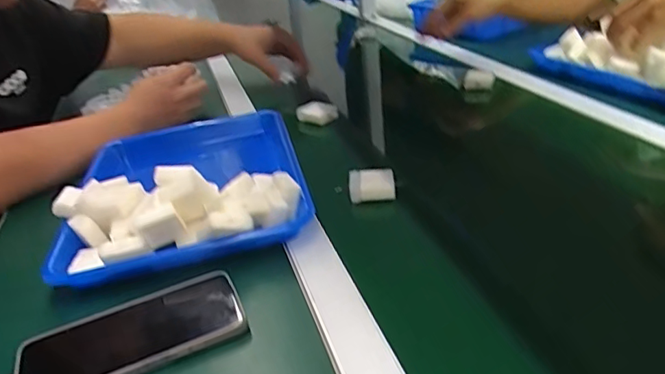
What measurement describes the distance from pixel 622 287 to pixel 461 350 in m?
0.390

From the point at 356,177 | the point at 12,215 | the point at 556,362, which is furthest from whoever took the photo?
the point at 556,362

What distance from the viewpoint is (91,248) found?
0.501 m

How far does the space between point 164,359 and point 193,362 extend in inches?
0.80

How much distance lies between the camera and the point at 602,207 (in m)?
1.156

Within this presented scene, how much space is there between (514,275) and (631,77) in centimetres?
60.3

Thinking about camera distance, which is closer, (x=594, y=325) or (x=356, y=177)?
(x=356, y=177)

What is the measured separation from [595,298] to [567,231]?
17.0 centimetres

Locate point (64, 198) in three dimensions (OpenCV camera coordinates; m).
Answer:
(-0.270, 0.012, 0.541)

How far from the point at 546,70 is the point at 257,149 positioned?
51.6 centimetres

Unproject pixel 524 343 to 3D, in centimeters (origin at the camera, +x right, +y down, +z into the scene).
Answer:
(45.1, 36.9, 126.4)

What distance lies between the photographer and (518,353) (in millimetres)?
1268

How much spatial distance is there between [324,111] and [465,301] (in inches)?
28.10

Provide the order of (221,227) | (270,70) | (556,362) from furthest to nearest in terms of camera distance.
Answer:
(556,362)
(270,70)
(221,227)

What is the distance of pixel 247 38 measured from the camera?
35.57 inches

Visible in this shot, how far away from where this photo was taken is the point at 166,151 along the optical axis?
71.6 cm

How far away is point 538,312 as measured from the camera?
1.253 m

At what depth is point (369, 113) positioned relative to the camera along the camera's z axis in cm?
152.8

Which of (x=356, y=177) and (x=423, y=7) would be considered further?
(x=423, y=7)

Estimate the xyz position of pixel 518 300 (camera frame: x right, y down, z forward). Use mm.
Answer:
(437, 267, 1263)

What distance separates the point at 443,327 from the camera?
1308mm

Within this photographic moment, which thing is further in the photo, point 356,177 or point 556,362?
point 556,362

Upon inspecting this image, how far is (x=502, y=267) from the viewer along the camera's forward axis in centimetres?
125.9
